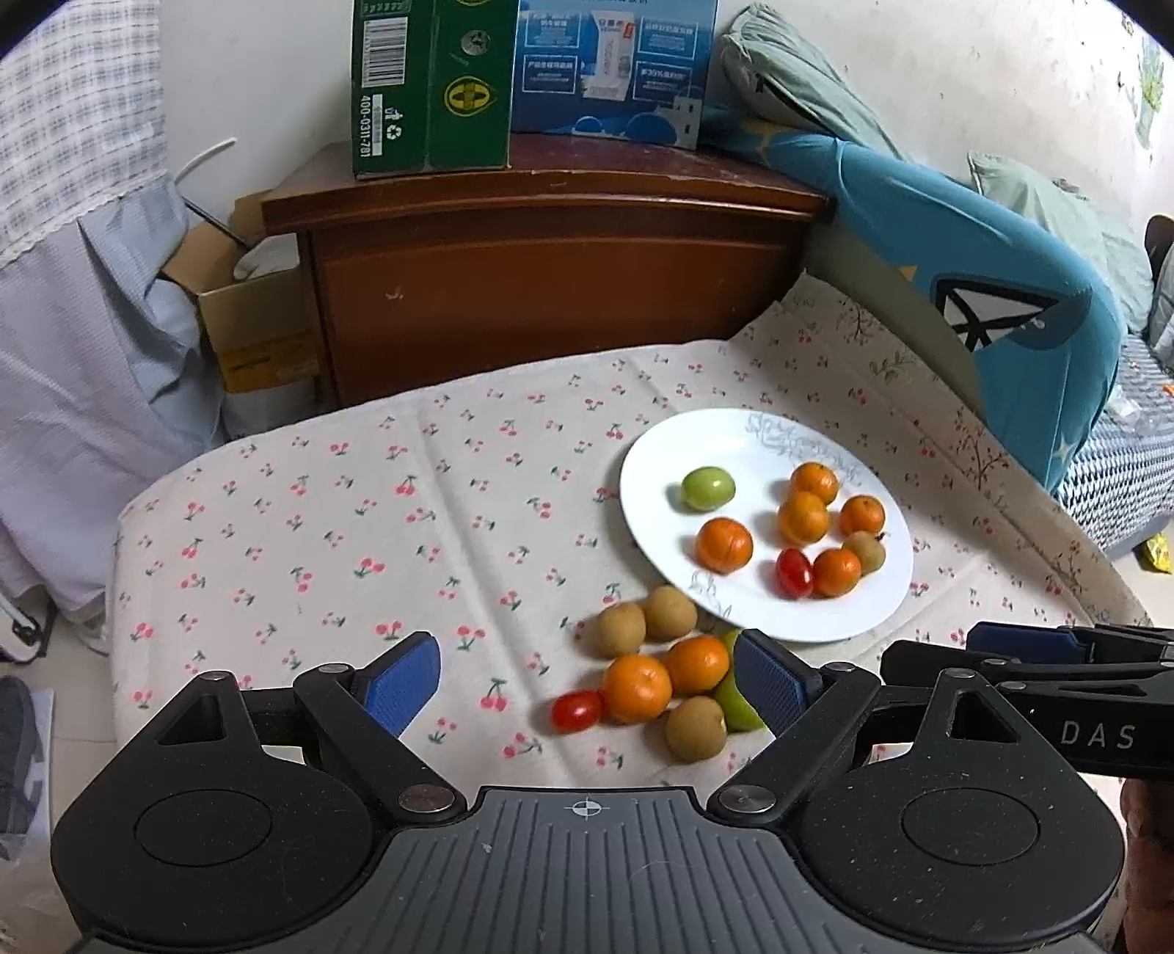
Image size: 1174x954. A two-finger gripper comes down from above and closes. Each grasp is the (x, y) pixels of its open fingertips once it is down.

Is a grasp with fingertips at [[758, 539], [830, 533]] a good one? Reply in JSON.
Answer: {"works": true}

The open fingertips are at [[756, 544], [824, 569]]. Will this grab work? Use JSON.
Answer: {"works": false, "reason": "slips"}

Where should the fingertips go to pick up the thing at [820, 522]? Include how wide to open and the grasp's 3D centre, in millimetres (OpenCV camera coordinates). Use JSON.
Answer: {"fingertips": [[774, 511], [820, 558]], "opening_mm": 45, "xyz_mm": [133, 18, 334]}

